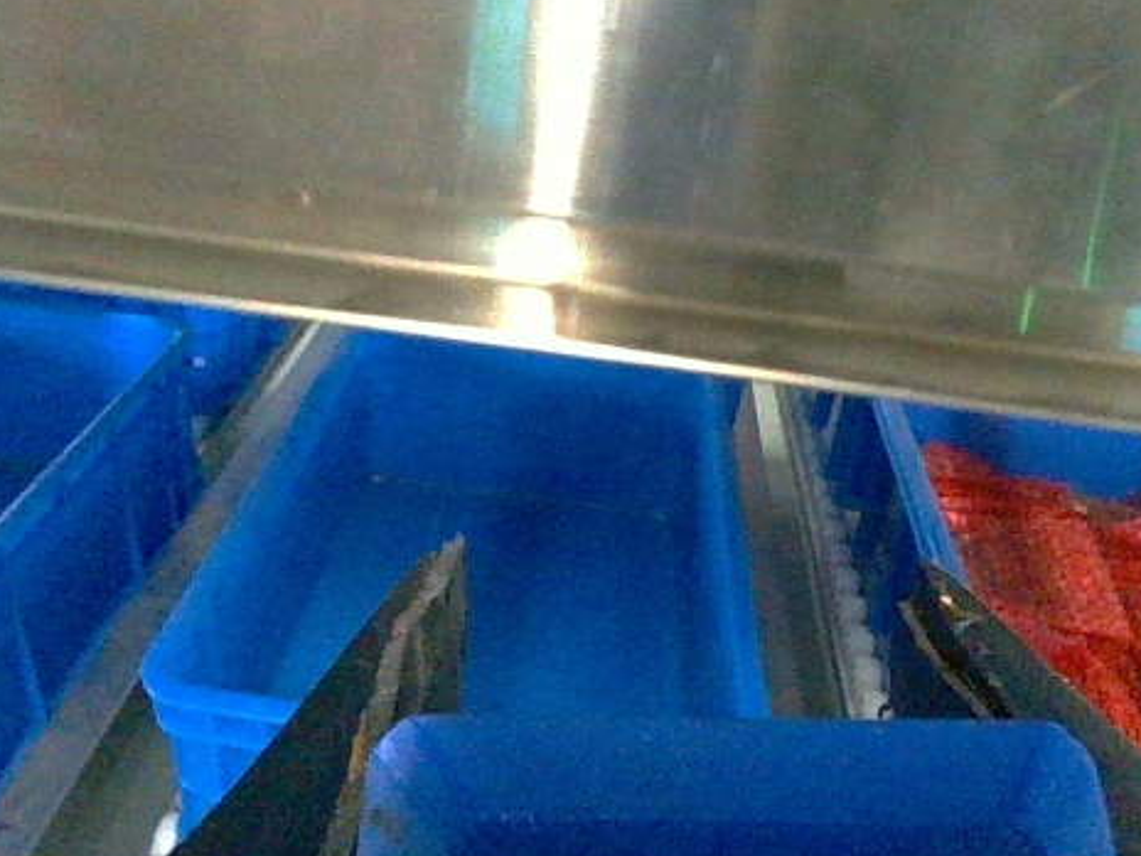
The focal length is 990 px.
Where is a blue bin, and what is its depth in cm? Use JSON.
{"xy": [775, 832], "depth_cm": 6.3}
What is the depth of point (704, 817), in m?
0.06
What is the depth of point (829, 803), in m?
0.06
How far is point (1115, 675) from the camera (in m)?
0.71
